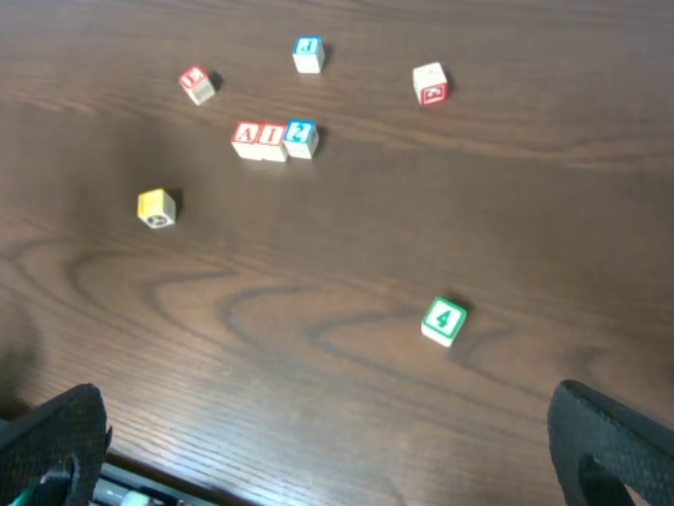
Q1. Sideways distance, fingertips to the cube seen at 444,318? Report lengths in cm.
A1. 10.6 centimeters to the right

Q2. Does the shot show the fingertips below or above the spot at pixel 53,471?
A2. above

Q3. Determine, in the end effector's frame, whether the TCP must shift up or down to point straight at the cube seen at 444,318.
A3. down

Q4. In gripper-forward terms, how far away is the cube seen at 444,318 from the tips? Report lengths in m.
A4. 0.264 meters

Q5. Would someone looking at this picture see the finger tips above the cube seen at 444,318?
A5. no

